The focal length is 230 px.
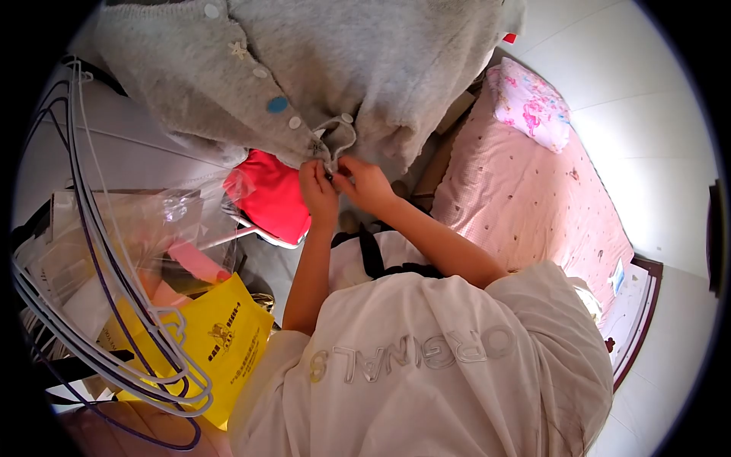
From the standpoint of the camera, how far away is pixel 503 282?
269mm

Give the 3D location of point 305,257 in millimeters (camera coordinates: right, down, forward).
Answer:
(-102, 31, 375)

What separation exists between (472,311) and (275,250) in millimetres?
1222

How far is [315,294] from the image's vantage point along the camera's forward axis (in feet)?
1.22

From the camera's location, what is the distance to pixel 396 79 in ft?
0.71

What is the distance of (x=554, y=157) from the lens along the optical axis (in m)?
0.79

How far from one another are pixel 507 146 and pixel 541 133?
0.20 m

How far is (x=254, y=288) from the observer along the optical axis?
119.8 cm

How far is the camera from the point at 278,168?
2.598ft

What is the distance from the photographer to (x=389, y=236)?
0.45 meters

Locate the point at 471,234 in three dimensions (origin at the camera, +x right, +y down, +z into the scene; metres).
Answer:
(0.368, -0.013, 0.775)

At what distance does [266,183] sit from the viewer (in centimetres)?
74.3

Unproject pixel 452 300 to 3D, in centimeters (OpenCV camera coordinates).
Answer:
(8.0, 5.9, 20.5)

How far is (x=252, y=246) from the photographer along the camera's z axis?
1.20 meters

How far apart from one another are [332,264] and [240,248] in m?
0.96
